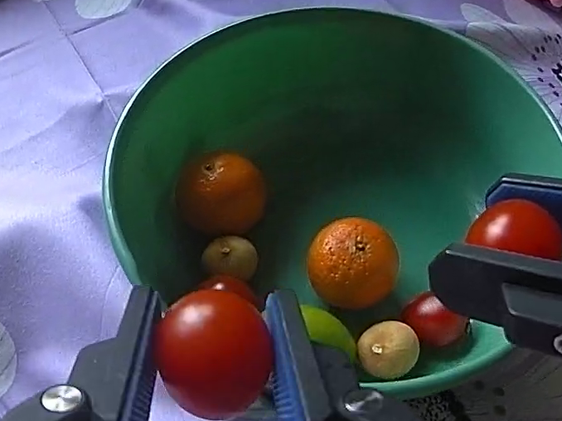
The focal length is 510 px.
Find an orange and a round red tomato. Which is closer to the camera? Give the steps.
Orange: at (353, 254), depth: about 21.4 cm
Round red tomato: at (519, 227), depth: about 10.5 cm
Depths: 10.5 < 21.4
Closer to the camera: round red tomato
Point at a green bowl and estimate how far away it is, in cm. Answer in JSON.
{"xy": [385, 118], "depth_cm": 28.4}
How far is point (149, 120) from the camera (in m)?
0.24
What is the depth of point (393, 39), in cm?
26.0
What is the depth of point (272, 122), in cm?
29.2
